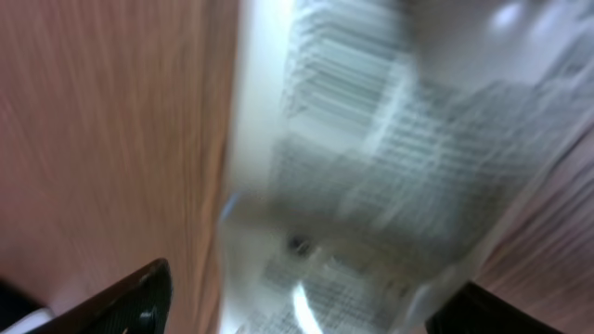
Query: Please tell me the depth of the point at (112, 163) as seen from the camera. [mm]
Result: 149 mm
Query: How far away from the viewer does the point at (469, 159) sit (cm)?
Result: 8.1 cm
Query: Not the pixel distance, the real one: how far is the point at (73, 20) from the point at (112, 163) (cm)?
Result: 6.6 cm
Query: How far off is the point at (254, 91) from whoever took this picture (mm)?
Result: 96 mm
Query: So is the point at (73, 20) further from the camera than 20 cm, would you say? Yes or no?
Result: no
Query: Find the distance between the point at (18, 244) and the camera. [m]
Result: 0.271 m
